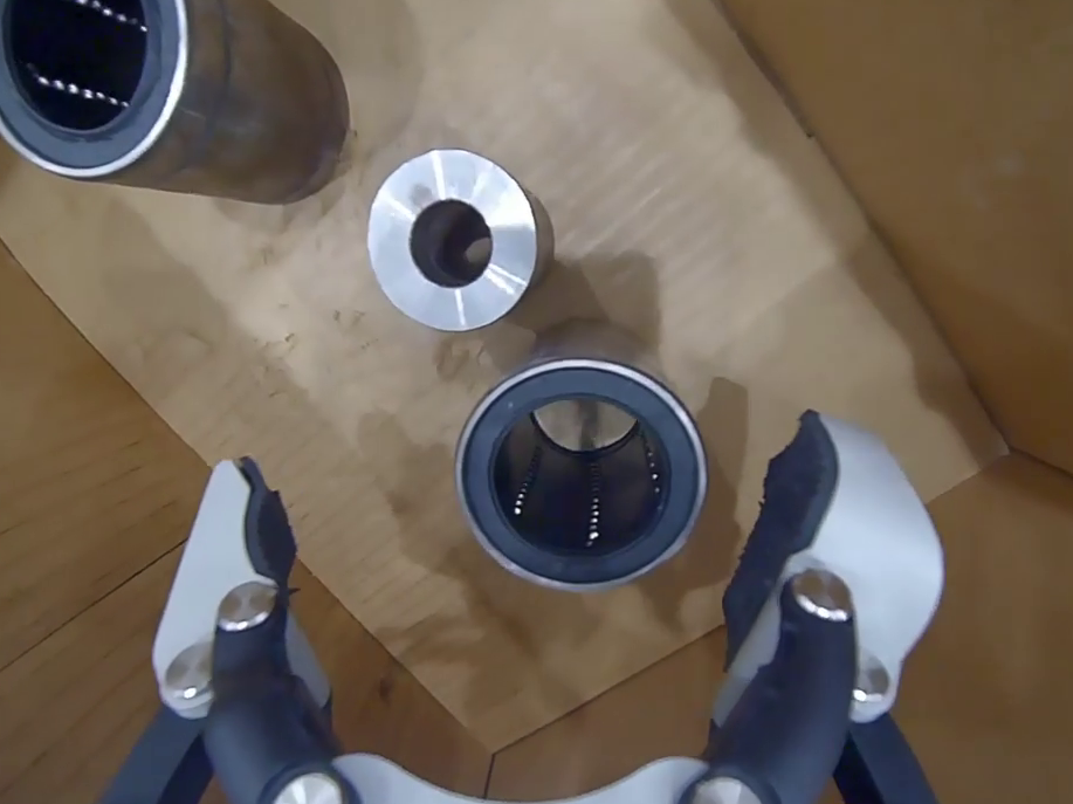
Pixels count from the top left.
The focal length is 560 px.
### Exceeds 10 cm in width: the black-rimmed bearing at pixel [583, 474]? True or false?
False

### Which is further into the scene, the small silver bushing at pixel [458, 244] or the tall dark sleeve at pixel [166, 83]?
I'd go with the small silver bushing.

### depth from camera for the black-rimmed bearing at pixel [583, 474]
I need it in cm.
I'd estimate 16.1 cm.

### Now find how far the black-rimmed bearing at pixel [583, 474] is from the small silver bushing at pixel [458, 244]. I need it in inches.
Looks like 2.8 in.

